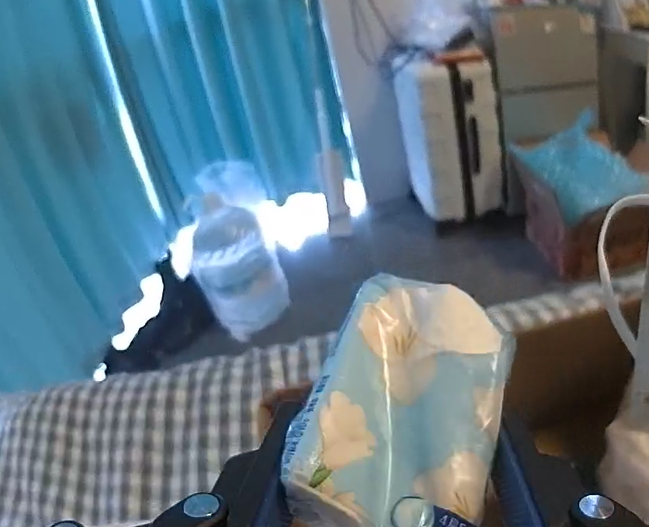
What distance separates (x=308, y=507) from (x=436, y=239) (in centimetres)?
173.7

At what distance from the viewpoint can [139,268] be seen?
72.37 inches

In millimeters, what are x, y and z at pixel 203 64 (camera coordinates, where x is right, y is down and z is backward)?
(-516, -815, -1820)

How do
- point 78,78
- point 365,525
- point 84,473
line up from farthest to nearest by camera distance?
point 78,78
point 84,473
point 365,525

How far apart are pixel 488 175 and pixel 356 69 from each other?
0.68 metres

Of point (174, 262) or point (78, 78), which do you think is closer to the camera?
point (78, 78)

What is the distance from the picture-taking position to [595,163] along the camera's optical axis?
121.6 centimetres

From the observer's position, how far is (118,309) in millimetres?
1625

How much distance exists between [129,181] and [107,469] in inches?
67.97

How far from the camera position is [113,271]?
5.405ft

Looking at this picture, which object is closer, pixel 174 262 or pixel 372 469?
pixel 372 469

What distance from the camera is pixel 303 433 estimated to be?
0.307 feet

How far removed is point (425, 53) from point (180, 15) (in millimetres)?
1010

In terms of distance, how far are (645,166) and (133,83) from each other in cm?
198.3

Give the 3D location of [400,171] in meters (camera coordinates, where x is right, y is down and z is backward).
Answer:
(0.323, -0.397, -2.027)

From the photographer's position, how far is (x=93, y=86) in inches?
65.25

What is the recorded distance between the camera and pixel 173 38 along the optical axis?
176.4 cm

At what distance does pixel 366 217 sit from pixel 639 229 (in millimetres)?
1105

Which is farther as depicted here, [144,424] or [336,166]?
[336,166]

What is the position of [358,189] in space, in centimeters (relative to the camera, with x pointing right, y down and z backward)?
(14.5, -32.6, -210.3)

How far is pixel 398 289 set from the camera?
4.64 inches

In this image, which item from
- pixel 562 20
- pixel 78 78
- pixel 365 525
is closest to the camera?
pixel 365 525

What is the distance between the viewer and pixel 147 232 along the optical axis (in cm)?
194.6
